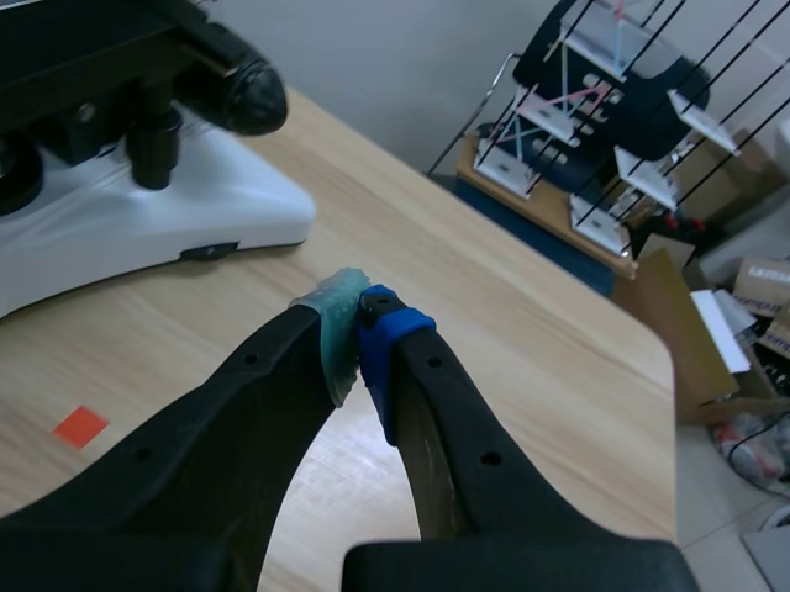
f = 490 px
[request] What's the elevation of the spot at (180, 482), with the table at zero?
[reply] 0.243 m.
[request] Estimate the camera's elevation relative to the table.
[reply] 0.315 m.
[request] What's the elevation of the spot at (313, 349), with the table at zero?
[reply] 0.224 m.
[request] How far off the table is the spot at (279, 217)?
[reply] 0.039 m.
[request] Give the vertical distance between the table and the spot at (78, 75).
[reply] 0.175 m.
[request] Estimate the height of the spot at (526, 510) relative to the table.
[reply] 0.265 m.
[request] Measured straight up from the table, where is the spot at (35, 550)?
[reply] 0.256 m.
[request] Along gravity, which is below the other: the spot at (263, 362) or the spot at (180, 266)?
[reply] The spot at (180, 266).
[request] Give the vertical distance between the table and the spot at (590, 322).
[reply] 0.000 m.
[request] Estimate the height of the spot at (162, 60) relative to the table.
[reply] 0.173 m.
